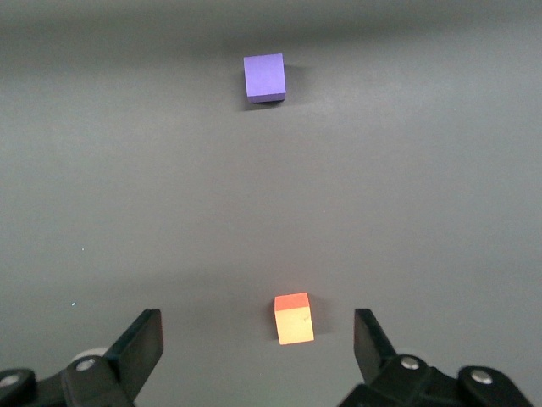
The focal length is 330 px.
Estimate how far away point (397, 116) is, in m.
0.572
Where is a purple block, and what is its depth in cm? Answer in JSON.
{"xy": [264, 69], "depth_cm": 51.0}
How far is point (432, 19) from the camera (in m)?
0.550
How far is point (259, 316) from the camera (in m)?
0.626
